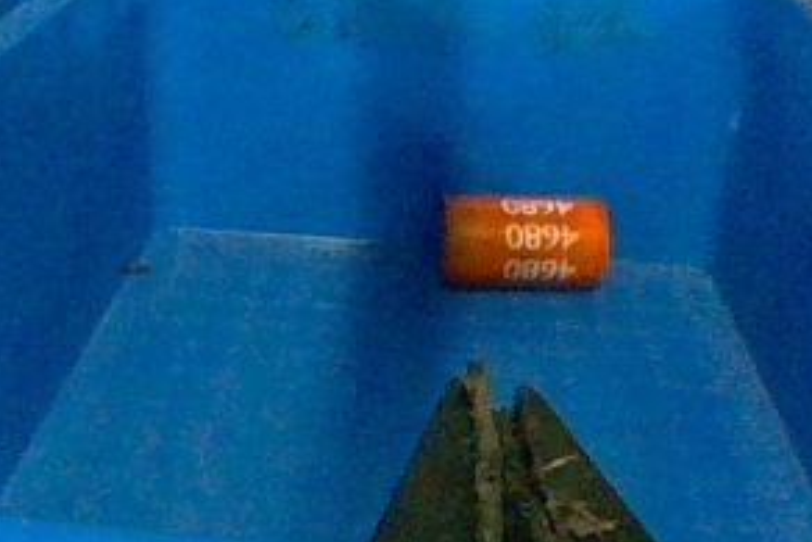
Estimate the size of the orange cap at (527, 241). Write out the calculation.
True size ≈ 7.8 cm
Edges: (443, 241), (607, 241)
Size in the image = 607 - 443 = 164 px
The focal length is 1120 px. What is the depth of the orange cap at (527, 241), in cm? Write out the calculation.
Depth = focal length · true size / size in the image = 1120 · 7.8 / 164 = 53.3 cm
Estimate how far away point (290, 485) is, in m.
0.42
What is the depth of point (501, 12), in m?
0.53
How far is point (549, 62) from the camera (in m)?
0.54
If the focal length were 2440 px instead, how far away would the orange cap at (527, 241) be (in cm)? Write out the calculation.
Depth = focal length · true size / size in the image = 2440 · 7.8 / 164 = 116.0 cm
